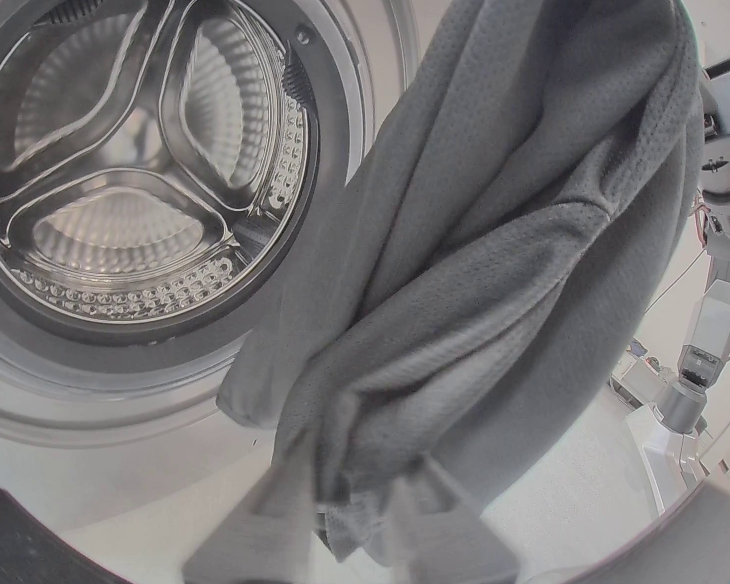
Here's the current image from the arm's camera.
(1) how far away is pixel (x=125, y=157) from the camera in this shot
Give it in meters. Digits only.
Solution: 0.250
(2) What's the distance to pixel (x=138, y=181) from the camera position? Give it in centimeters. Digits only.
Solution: 28.8
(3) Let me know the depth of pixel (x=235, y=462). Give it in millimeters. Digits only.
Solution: 386
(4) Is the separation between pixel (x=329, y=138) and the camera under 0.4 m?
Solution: Yes.
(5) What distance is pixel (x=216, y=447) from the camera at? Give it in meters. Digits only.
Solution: 0.302
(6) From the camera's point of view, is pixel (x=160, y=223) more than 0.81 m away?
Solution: No.
